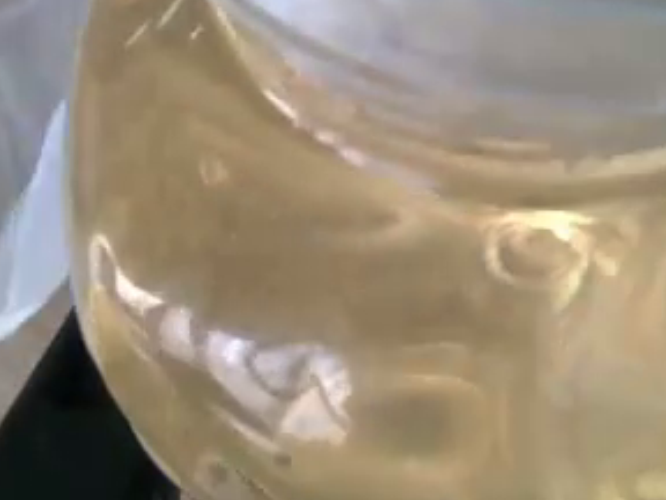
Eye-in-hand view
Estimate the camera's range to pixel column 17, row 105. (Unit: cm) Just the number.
35.1

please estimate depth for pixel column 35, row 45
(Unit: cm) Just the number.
36.4

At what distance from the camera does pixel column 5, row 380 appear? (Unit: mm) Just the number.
332

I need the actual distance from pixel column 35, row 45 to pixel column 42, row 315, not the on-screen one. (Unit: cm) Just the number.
13.4

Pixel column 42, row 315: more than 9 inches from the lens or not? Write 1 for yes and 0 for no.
1

